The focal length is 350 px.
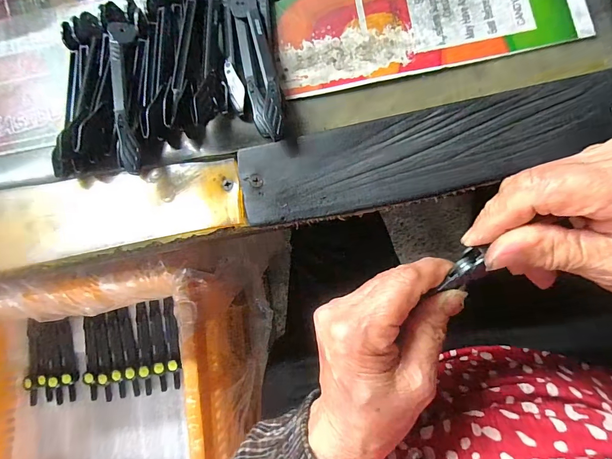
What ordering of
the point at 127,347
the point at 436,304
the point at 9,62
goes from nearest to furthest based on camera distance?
the point at 436,304, the point at 9,62, the point at 127,347

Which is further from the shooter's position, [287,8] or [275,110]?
[287,8]

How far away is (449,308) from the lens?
0.191 metres

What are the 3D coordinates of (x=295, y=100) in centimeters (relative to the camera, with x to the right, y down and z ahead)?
(-0.7, -8.2, 22.5)

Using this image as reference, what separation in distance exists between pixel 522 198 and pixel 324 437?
15.6 cm

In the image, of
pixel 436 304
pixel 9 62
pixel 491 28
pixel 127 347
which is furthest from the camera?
pixel 127 347

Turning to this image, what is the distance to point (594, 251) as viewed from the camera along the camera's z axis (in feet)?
0.509

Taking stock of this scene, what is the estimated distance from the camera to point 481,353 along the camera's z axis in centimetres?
30.4

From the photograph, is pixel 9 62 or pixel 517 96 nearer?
pixel 517 96

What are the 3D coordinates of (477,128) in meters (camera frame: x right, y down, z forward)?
(0.098, -0.058, 0.203)

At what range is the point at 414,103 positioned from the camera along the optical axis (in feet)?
0.712

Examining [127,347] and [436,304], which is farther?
[127,347]

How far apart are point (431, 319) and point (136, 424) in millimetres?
491

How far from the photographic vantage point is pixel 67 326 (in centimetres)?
52.0

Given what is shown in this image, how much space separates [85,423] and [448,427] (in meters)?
0.524

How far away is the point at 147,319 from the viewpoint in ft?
1.668

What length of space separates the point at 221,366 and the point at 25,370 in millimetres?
321

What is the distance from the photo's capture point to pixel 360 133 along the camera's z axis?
8.30 inches

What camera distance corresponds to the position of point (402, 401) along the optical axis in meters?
0.175

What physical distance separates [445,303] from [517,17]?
181 mm

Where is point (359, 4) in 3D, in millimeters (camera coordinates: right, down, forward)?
(35, -146, 230)

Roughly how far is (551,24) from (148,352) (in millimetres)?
559

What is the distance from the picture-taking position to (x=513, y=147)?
0.657 ft
